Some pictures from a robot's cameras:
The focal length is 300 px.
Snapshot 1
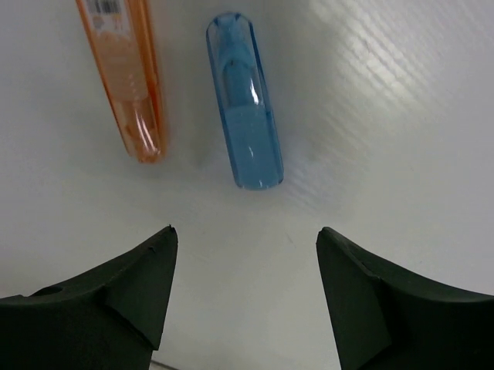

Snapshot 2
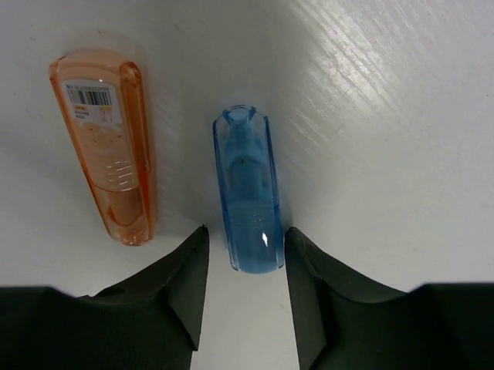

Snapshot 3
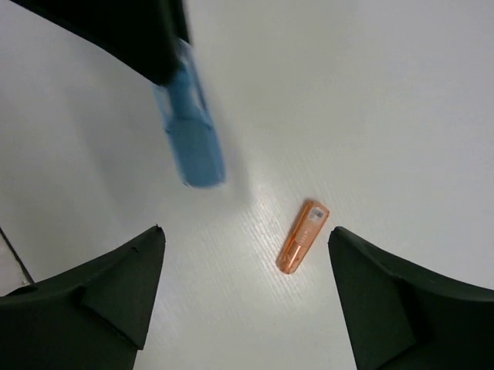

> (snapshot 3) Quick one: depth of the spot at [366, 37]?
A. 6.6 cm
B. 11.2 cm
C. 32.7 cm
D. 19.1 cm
C. 32.7 cm
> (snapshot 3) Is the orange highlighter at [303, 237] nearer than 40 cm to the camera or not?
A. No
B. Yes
B. Yes
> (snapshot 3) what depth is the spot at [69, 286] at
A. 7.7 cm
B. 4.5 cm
A. 7.7 cm
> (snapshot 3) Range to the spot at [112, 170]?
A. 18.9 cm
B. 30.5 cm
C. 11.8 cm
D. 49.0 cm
B. 30.5 cm
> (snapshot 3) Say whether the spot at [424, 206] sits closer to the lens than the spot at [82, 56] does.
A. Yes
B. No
B. No
